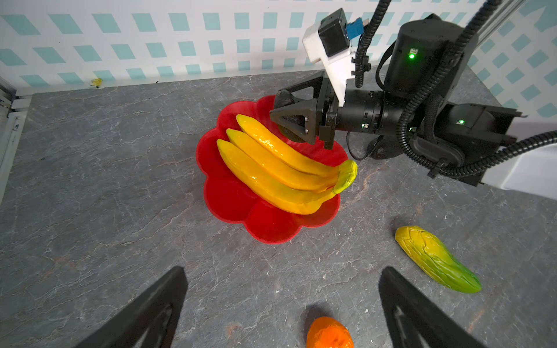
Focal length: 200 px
- the red petalled fruit bowl at column 233, row 202 range from camera: 30.8 centimetres
- the small orange at column 327, row 335 in-plane gripper correction: right 6.1 centimetres, then down 20.0 centimetres
- fingertips to the yellow-green fruit at column 422, row 245 along approach axis: 16.0 centimetres
- tool tip to the small orange at column 327, row 335 along axis: 7.0 centimetres
